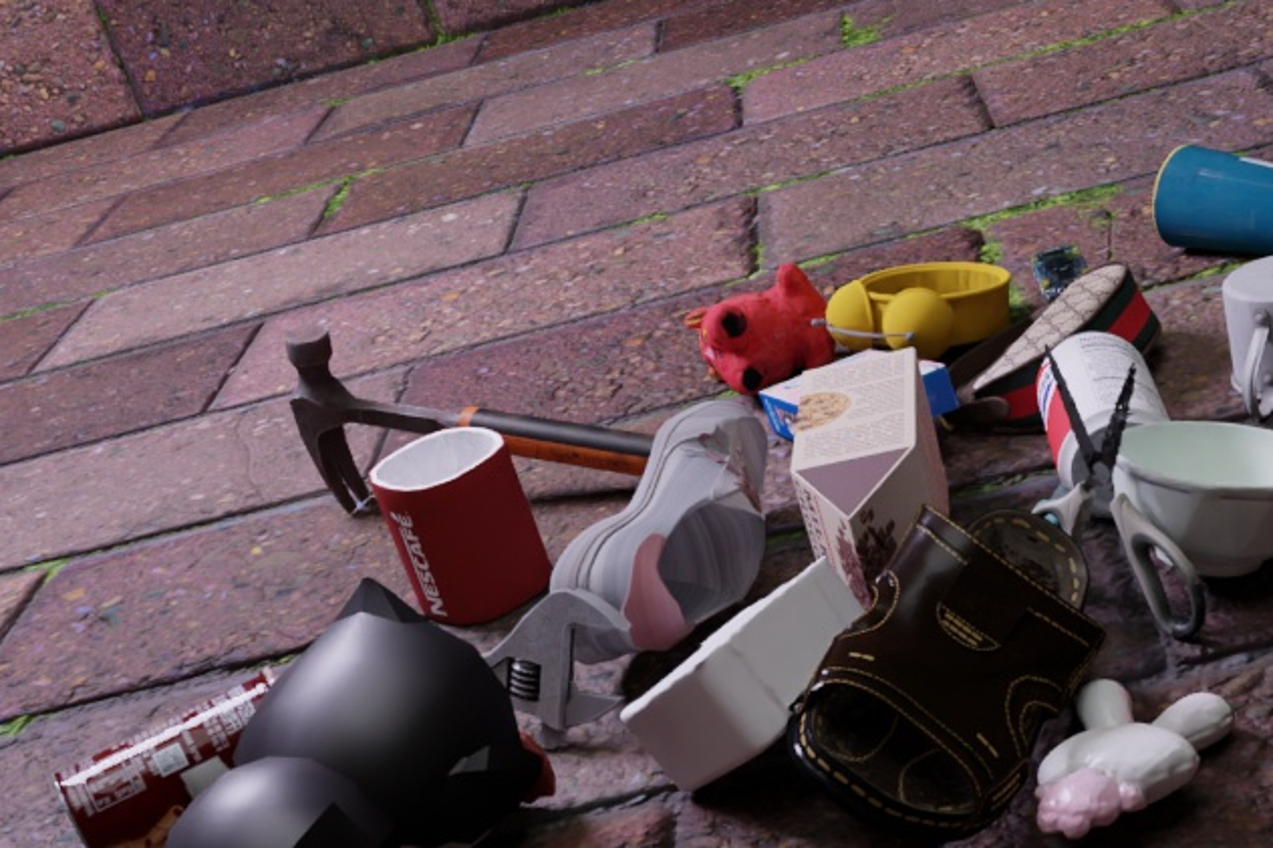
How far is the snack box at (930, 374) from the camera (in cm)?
122.4
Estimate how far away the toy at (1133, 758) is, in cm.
82.5
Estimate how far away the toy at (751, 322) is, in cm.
137.0
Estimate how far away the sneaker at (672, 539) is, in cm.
107.2
